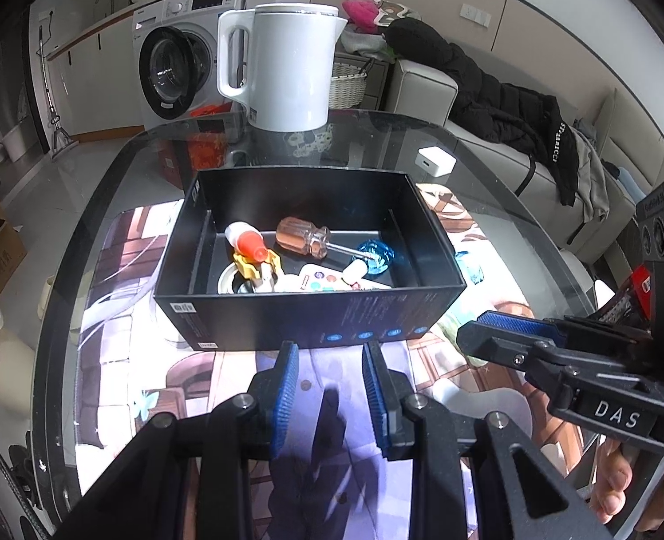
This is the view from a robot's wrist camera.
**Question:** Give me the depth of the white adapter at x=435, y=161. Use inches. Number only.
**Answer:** 14.1

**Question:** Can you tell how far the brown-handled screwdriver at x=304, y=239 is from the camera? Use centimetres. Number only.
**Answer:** 21.4

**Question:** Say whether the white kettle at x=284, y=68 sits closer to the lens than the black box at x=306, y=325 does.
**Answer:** no

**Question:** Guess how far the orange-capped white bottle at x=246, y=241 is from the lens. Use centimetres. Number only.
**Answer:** 17.5

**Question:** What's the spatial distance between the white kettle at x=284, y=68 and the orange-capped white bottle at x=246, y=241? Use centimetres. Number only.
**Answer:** 31.6

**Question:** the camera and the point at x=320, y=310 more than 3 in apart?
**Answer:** yes

